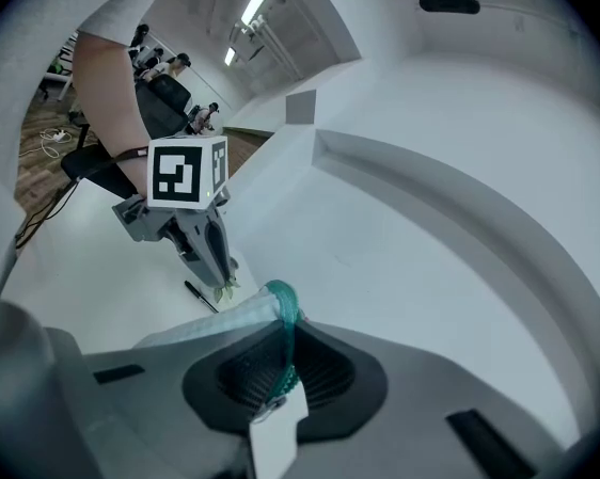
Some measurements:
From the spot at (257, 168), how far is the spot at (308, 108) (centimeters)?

47.7 cm

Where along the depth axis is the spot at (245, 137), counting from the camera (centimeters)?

239.2 cm

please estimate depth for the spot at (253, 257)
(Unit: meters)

0.862 m

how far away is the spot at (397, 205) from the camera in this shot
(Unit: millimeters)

559 mm

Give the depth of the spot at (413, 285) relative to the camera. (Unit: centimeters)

42.5 cm

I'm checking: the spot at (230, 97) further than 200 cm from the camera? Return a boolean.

true

